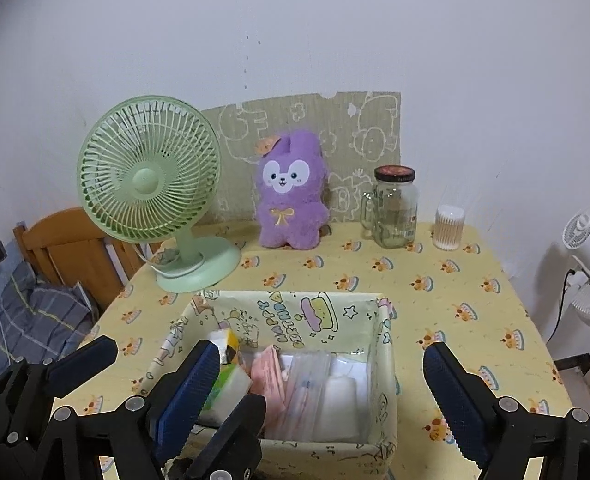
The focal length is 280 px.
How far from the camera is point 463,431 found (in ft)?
0.204

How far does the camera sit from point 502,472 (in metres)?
0.035

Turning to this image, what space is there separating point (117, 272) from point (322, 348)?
2.712ft

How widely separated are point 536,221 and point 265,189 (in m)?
0.651

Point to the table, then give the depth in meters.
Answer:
[462,284], 0.386 meters

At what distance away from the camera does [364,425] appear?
206 mm

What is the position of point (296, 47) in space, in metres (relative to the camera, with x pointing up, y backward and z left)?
(0.379, -0.466, 0.007)

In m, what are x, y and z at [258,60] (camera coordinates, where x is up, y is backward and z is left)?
(0.361, -0.489, 0.080)

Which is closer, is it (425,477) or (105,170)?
(425,477)

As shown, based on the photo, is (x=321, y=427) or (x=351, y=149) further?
(x=351, y=149)

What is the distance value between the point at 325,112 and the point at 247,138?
0.172 meters

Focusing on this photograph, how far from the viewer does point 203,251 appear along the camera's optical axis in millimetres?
536

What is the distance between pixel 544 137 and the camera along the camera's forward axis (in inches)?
16.79

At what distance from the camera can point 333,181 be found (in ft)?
1.927

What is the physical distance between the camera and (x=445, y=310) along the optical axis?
1.127ft

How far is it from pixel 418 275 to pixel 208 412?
0.370 metres

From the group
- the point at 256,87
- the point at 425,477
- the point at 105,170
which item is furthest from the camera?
the point at 256,87

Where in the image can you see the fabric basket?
[383,367]

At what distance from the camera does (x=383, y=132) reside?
0.521 m

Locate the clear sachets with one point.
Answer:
(319, 390)
